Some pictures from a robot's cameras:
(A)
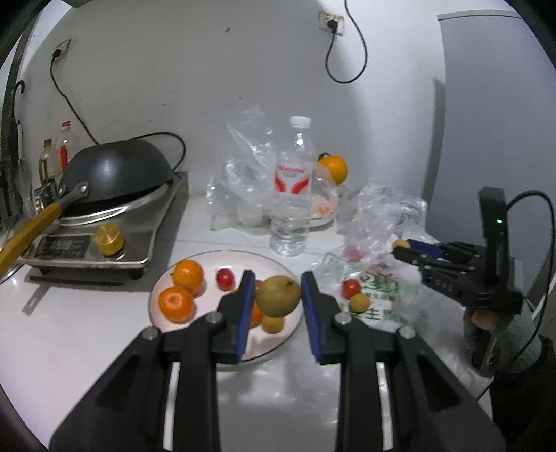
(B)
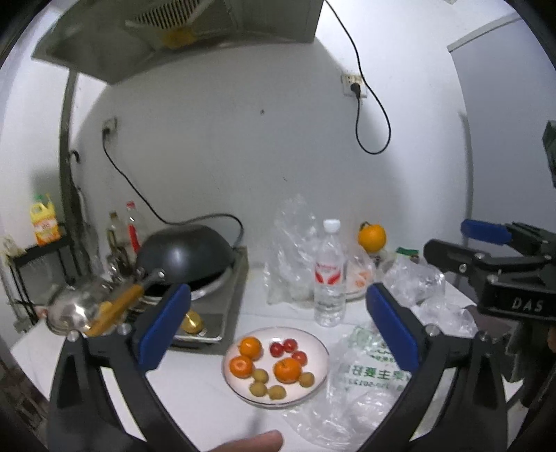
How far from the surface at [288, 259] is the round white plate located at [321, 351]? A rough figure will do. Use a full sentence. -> The vector from the round white plate located at [321, 351] to the surface at [288, 259] has a length of 225 millimetres.
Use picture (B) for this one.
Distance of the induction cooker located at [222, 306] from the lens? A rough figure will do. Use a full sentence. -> The camera is separated from the induction cooker located at [222, 306] by 386 millimetres.
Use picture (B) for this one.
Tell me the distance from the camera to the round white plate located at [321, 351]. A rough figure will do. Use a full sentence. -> The camera is separated from the round white plate located at [321, 351] by 310 millimetres.
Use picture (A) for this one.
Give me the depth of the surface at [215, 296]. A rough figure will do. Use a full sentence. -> The depth at the surface at [215, 296] is 245 millimetres.
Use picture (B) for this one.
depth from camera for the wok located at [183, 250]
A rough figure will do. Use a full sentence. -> From where the picture was taken, the wok located at [183, 250] is about 473 millimetres away.
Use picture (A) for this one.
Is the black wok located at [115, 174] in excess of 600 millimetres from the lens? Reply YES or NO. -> NO
